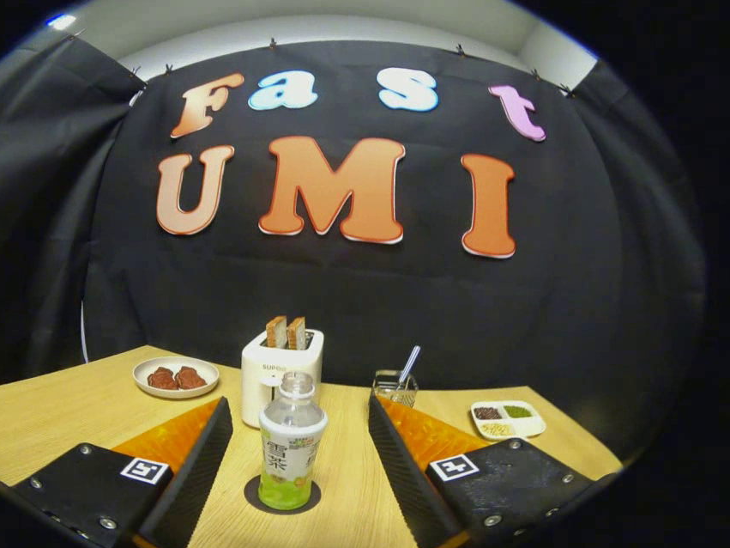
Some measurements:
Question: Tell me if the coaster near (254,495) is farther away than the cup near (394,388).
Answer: No.

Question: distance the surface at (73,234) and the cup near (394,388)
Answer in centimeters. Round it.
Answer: 113cm.

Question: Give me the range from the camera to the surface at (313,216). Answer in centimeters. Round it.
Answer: 61cm.

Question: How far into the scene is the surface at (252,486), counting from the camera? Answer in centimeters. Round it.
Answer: 20cm.

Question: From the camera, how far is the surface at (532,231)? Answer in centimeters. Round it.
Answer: 61cm.

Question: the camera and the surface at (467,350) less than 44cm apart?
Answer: No.

